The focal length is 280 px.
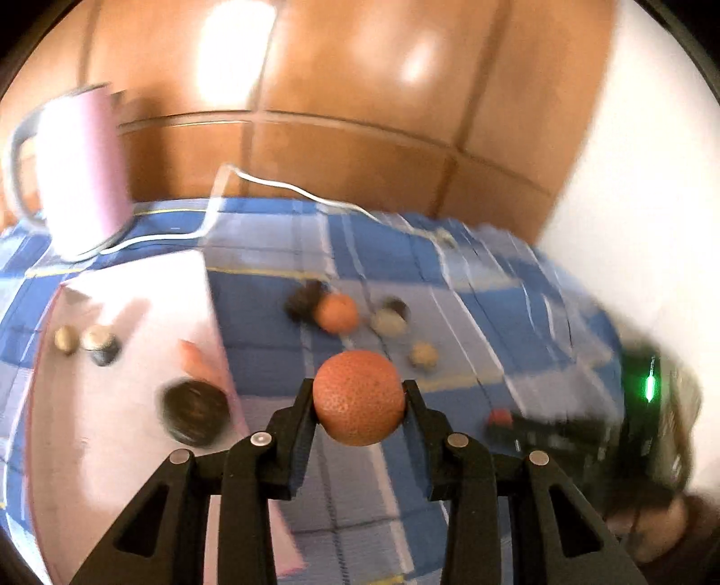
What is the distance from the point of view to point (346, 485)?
161 millimetres

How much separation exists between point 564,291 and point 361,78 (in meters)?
0.598

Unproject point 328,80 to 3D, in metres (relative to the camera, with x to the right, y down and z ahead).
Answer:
(-0.047, -0.377, 0.327)

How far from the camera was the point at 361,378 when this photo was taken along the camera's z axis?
0.096 metres

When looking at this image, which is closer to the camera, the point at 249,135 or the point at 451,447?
the point at 451,447

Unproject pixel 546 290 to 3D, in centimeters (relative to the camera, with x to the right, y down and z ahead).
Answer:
(39.5, -4.8, 47.7)

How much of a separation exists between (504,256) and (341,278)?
1.273 feet

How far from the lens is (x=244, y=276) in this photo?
0.291 meters

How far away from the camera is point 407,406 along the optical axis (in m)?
0.098

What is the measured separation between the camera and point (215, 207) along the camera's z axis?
0.384 metres

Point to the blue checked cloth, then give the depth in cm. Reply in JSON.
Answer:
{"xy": [450, 279], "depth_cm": 38.8}

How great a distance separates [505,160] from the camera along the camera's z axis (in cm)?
47.8

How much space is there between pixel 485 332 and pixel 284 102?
0.463 meters

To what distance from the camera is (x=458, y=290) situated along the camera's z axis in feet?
1.242

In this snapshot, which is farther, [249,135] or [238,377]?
[249,135]

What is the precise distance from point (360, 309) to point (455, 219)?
0.410 metres

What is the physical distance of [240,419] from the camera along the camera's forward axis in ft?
0.496

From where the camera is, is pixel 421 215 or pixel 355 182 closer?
pixel 355 182

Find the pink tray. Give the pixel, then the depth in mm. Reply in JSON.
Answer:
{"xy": [134, 293], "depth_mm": 223}
